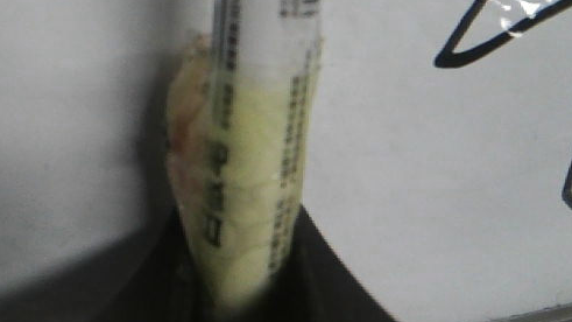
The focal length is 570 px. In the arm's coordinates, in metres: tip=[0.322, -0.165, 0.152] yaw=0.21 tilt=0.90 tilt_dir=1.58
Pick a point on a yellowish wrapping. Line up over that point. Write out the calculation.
Yellowish wrapping: pixel (240, 175)
Spot straight below the gripper: (238, 245)
Gap right in the image ≈ -0.010 m
Gap up in the image ≈ 0.002 m
Image right, in the arm's axes = (cos(yaw), sin(yaw)) = (cos(0.21), sin(0.21)) = (0.978, 0.208)
Image up, in the arm's axes = (-sin(yaw), cos(yaw)) = (-0.208, 0.978)
Move = gap right × image right + gap up × image up = -0.010 × (0.978, 0.208) + 0.002 × (-0.208, 0.978) = (-0.010, 0.000) m
New position = tip + move = (0.322, -0.165) + (-0.010, 0.000) = (0.312, -0.165) m
Distance to move = √((-0.010)² + 0.000²) = 0.010 m
Lined up before moving (within 0.02 m)? 0.010 < 0.02, so yes
